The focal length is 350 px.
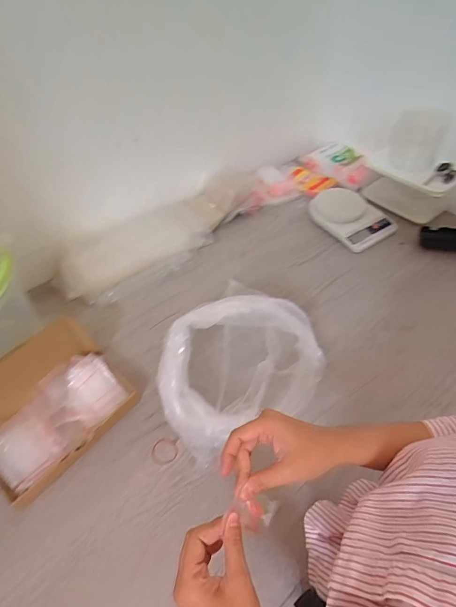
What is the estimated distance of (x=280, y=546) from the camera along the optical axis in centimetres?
42.1

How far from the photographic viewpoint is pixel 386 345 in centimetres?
60.3

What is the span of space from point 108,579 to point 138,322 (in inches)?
14.92

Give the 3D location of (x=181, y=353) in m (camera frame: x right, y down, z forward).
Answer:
(-0.062, 0.067, 0.469)

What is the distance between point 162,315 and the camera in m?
0.662

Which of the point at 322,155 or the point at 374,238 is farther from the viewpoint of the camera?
the point at 322,155

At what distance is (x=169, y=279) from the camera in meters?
0.718

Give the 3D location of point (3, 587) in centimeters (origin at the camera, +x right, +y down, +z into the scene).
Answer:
(-26.2, 33.2, 41.2)

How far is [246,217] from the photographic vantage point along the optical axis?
2.696 ft

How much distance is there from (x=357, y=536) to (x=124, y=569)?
11.58 inches

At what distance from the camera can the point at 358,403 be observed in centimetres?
54.3

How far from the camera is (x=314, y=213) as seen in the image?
0.797 m

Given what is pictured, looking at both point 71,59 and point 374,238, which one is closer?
point 71,59

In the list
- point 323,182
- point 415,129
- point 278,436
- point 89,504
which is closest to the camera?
point 278,436

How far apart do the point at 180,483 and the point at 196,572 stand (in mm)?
195

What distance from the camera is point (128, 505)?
466 millimetres

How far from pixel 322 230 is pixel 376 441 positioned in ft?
1.821

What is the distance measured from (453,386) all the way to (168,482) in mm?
459

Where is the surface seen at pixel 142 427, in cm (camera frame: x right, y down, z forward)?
(-12.7, 18.5, 52.4)

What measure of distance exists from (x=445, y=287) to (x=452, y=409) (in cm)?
24.5

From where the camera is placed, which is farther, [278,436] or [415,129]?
[415,129]

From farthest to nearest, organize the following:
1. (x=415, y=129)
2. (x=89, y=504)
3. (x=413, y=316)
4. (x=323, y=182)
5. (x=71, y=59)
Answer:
(x=323, y=182), (x=415, y=129), (x=413, y=316), (x=71, y=59), (x=89, y=504)

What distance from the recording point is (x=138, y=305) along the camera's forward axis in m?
0.687
